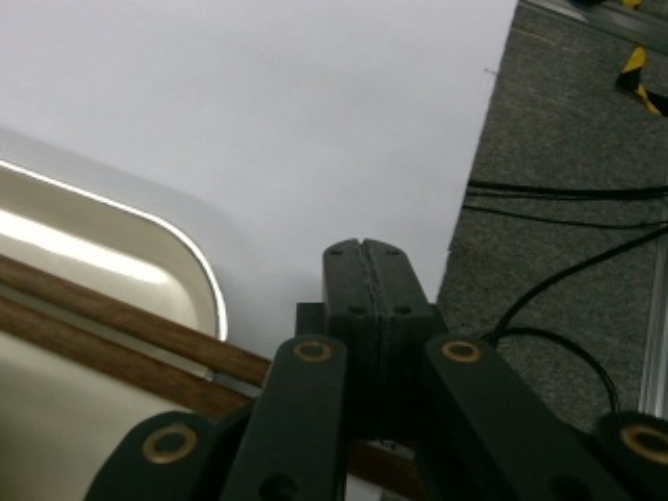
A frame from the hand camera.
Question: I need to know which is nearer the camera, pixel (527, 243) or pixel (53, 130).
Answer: Pixel (53, 130).

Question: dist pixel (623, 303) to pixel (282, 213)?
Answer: 35.0 inches.

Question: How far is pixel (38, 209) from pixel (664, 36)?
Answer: 49.8 inches.

